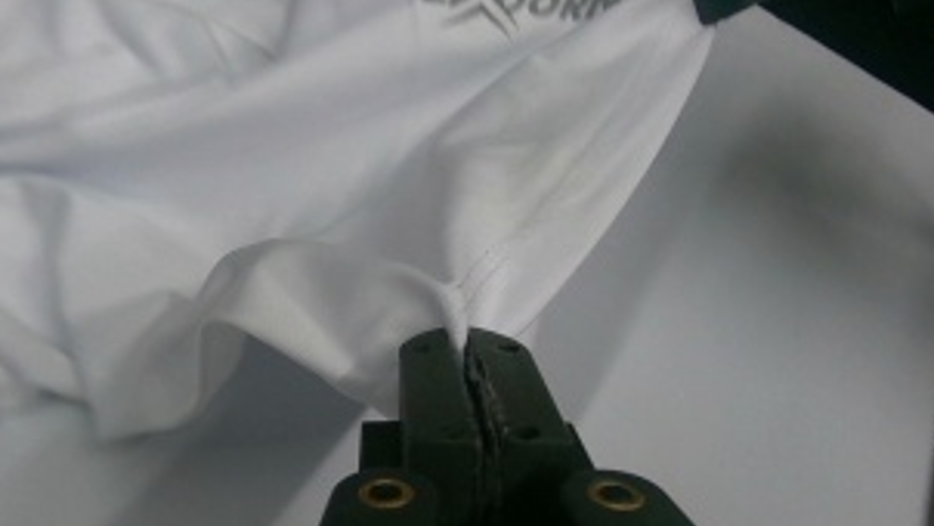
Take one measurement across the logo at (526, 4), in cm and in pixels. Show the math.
True size ≈ 5.1 cm
Edges: (437, 4), (613, 4)
Size in pixels = 613 - 437 = 176 px
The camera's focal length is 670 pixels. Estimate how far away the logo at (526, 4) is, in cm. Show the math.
Depth = focal length × true size / size in pixels = 670 × 5.1 / 176 = 19.4 cm
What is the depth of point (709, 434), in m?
0.21
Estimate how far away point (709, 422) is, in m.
0.21
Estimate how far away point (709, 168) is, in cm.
27.5
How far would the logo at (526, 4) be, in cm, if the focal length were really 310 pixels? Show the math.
Depth = focal length × true size / size in pixels = 310 × 5.1 / 176 = 9.0 cm
